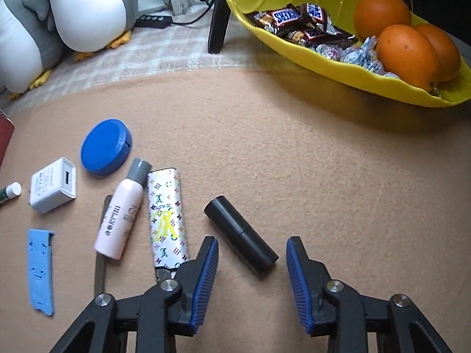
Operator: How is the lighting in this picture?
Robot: Fairly even, slightly dim indoor light.
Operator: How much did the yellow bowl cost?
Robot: The photo can't show what the yellow bowl cost.
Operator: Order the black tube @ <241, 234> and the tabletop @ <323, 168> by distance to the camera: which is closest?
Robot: The black tube
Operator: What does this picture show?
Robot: A black gripper is over a brown surface with a black cylinder and other small items on it, near a yellow bowl of sweets and orange fruit and some penguin figures.
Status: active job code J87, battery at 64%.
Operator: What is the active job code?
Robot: The active job code is J87.
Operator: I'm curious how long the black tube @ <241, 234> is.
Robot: 0.056 m
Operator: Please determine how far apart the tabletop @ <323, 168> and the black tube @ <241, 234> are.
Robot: 0.078 m
